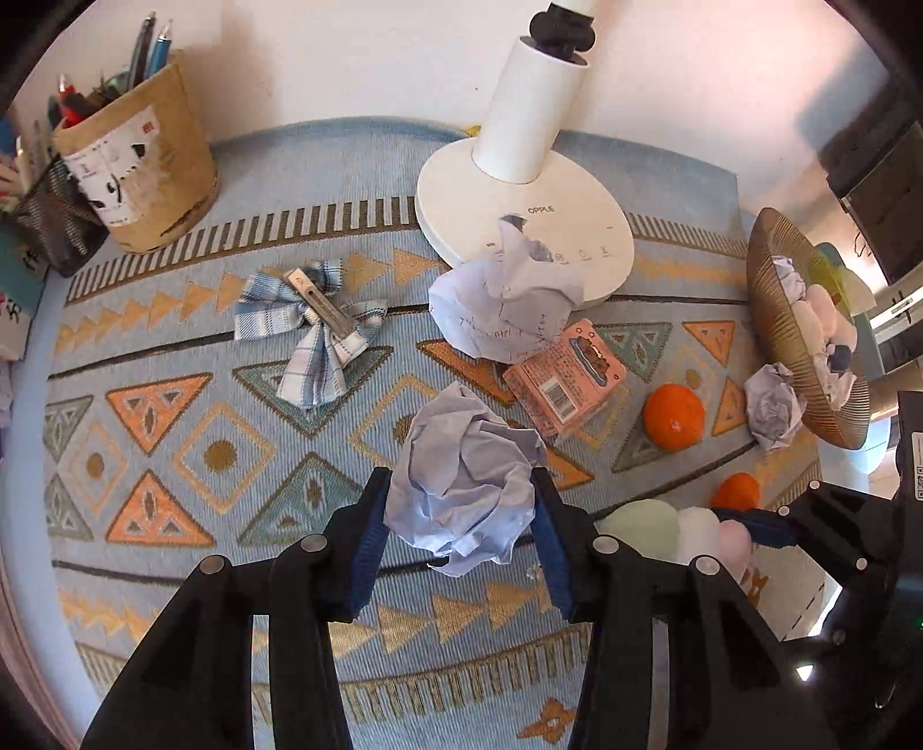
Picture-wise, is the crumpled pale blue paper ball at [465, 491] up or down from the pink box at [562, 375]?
Down
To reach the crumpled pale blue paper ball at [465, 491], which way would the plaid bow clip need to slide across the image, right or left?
Right
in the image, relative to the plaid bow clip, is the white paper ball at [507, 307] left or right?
Right
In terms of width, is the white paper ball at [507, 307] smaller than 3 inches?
Yes
